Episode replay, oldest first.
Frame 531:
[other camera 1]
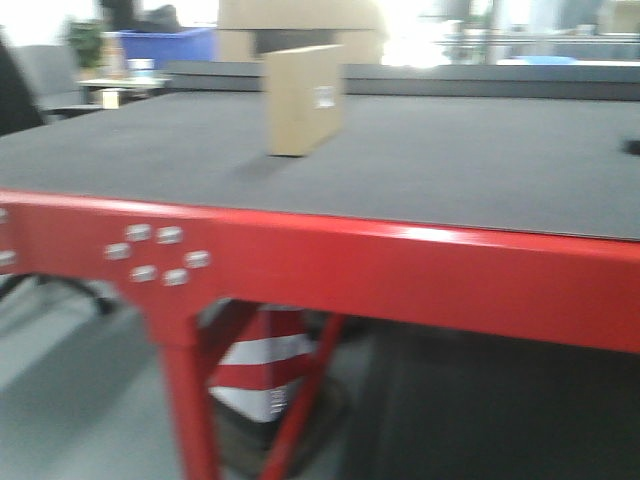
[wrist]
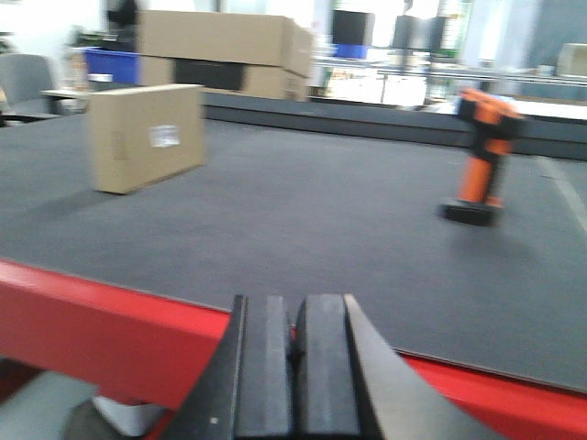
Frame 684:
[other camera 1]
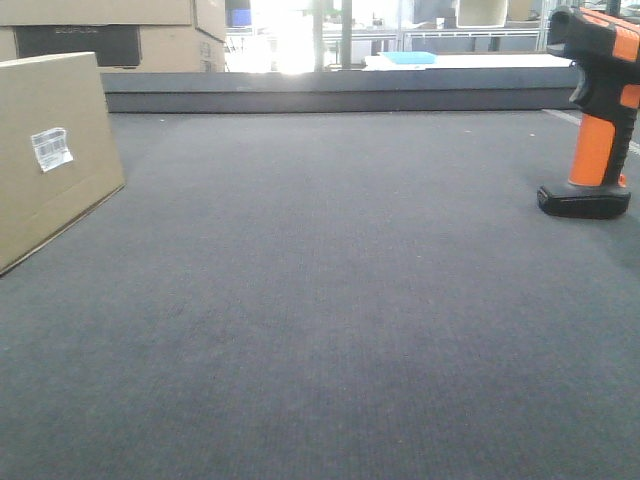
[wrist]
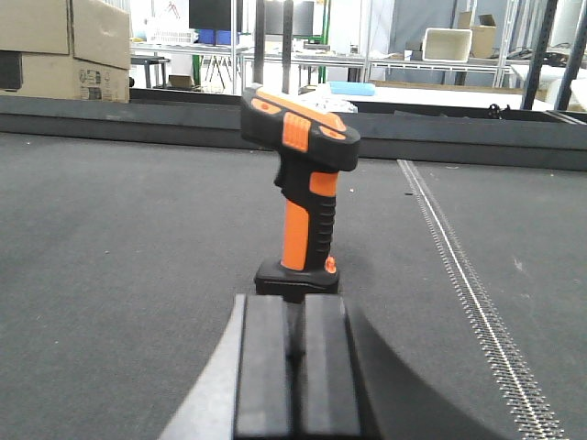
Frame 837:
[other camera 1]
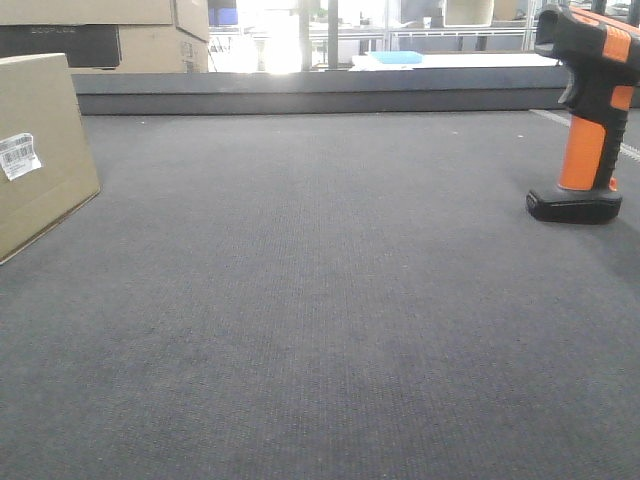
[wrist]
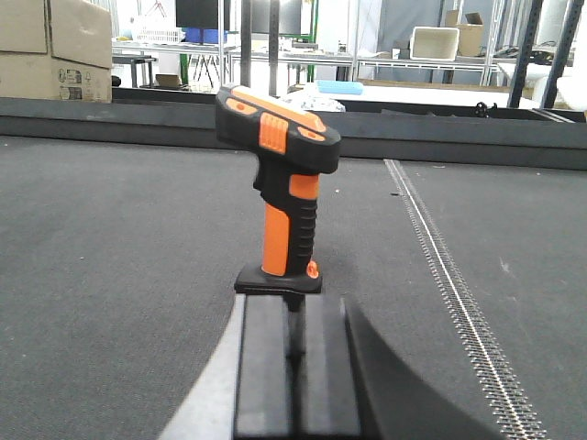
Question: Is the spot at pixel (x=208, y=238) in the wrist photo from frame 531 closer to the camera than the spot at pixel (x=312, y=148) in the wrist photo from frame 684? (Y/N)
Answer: N

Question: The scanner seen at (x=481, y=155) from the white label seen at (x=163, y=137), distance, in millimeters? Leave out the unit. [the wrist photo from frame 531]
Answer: 504

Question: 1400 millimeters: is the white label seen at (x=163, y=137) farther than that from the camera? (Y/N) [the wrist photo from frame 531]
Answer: N

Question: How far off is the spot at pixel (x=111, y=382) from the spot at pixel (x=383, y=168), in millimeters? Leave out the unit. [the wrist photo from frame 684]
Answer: 639

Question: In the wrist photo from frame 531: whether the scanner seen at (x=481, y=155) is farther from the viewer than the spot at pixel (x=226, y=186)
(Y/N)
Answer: N

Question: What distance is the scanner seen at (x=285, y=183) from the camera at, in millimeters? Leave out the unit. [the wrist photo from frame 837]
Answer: 373

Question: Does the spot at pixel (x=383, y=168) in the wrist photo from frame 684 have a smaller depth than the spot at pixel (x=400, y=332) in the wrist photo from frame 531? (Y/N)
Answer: N

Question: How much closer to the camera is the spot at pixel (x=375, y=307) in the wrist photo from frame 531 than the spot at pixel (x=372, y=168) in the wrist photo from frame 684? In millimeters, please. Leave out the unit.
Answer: 407

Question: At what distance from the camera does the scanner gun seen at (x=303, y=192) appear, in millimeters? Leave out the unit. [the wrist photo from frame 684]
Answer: 391

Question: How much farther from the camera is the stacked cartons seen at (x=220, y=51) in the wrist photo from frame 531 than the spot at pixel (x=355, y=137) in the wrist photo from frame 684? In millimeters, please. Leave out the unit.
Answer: 1475

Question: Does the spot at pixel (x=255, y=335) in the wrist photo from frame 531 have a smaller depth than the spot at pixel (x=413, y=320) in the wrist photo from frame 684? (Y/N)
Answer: Y

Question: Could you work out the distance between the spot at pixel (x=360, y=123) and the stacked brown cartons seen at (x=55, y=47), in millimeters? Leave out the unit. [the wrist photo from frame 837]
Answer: 638

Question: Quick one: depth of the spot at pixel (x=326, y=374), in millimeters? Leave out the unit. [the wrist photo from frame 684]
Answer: 91

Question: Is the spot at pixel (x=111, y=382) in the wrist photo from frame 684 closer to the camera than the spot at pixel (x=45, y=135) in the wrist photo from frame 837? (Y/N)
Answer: Y

